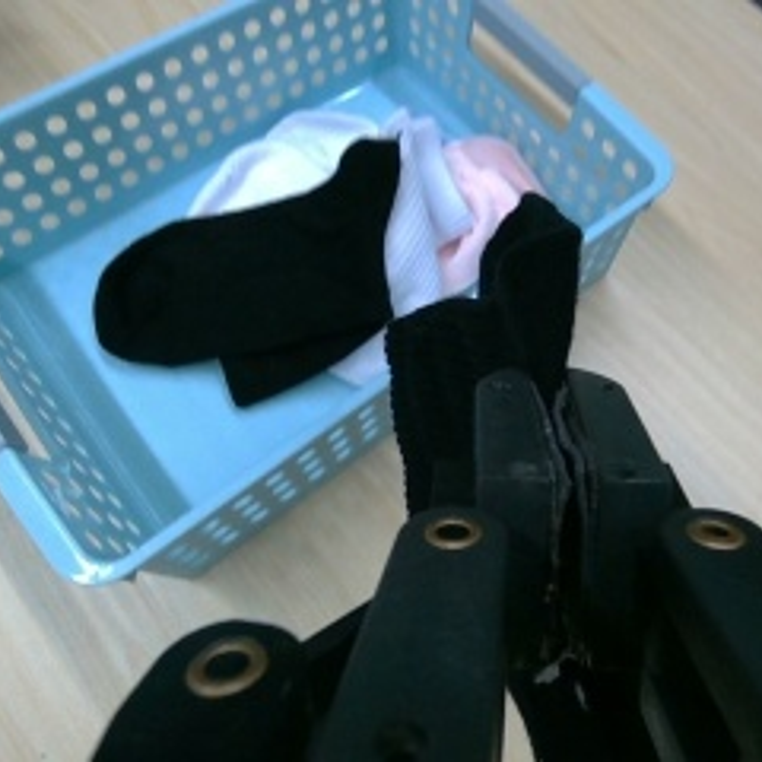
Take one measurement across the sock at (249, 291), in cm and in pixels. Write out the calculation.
Real size ≈ 14.5 cm
Endpoints: (111, 352), (382, 234)
Size in the image = √((382 − 111)² + (352 − 234)²) = 296 px
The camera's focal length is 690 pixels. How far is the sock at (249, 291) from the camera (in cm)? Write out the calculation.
Distance from the camera = focal length × real size ÷ size in the image = 690 × 14.5 ÷ 296 = 33.8 cm
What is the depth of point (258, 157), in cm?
37.4
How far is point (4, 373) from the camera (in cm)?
28.7
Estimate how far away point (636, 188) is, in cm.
32.8
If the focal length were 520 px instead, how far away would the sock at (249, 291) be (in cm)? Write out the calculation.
Distance from the camera = focal length × real size ÷ size in the image = 520 × 14.5 ÷ 296 = 25.5 cm
